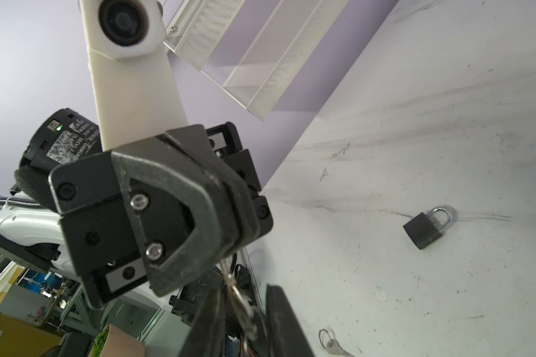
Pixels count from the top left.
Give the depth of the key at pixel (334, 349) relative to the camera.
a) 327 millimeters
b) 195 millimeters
a
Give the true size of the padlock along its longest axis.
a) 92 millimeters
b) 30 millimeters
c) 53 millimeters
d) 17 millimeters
c
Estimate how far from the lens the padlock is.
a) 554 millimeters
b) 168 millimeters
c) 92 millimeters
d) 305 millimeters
d
